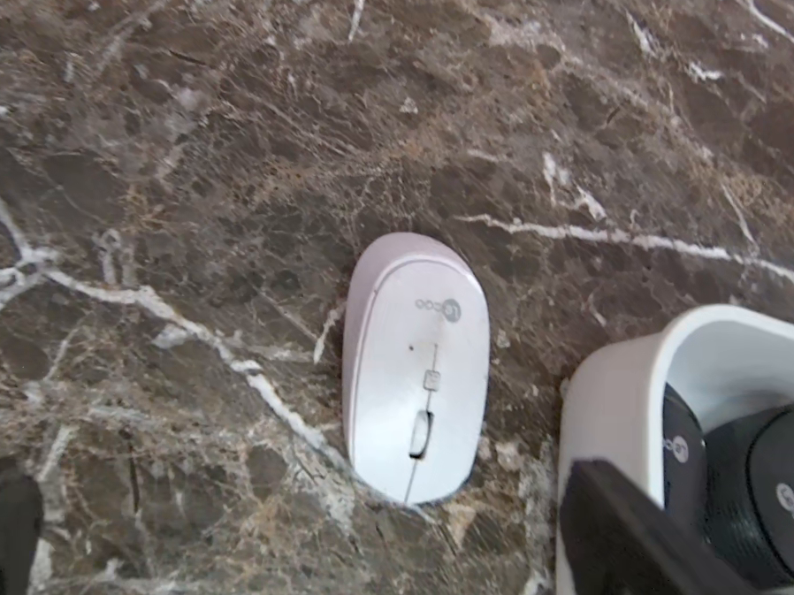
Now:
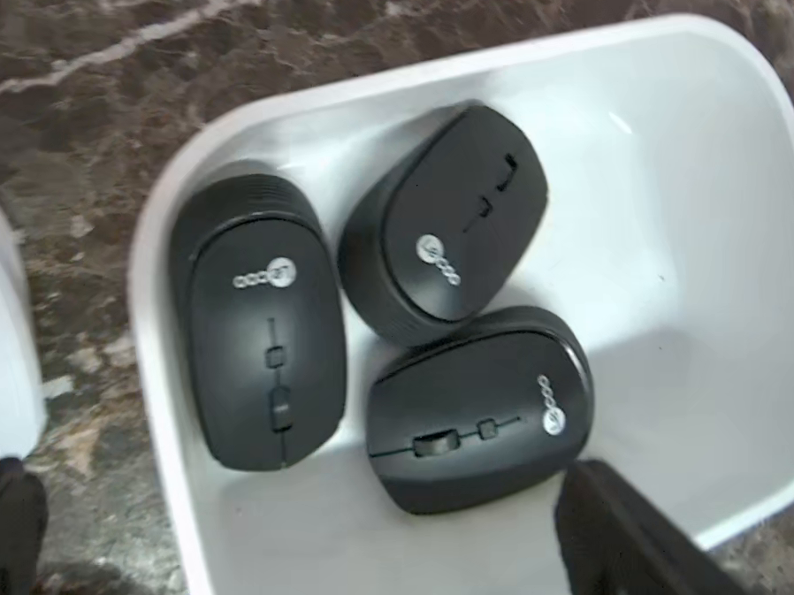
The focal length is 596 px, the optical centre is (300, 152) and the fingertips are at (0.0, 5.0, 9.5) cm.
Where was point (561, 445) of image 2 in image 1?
out of view
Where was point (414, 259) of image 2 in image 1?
[772, 499]
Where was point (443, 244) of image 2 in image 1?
out of view
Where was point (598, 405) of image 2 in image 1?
out of view
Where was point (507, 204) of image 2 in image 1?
out of view
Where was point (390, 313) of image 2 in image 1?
[740, 538]
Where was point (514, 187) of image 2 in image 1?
out of view
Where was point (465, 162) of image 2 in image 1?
out of view
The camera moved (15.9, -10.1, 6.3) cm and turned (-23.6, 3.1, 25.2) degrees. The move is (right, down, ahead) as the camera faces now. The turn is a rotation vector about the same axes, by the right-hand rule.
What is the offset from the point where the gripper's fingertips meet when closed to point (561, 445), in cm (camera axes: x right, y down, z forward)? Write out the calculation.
In image 1: out of view, so can't triangulate
Depth by eye ≈ 21.9 cm
Right of the camera ≈ 9.6 cm
Down from the camera ≈ 10.1 cm
From the fingertips = (right, down, depth) − fingertips = (9.6, 10.1, 21.9) − (0.0, 5.0, 9.5) = (9.6, 5.1, 12.4) cm
Between the fingers? no
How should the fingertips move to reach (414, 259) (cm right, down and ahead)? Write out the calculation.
In image 1: (772, 499)
Lens distortion: small
With the camera's turn undone = (772, 499) rotated by (23.6, -3.1, -25.2) degrees = (733, 28)
Shift in x = 733 − 414 = 319 px
Pixels from centre = 733 − 300 = 433 px
Depth = (focal length × move right − pixels from centre × move ahead) / shift = (596 × 15.9 − 433 × 6.3) / 319 = (9476.4 − 2727.9) / 319 = 6748.5 / 319 = 21.2 cm
Right of the camera ≈ 4.0 cm
Down from the camera ≈ 3.6 cm
From the fingertips = (right, down, depth) − fingertips = (4.0, 3.6, 21.2) − (0.0, 5.0, 9.5) = (4.0, -1.4, 11.7) cm
Between the fingers? no
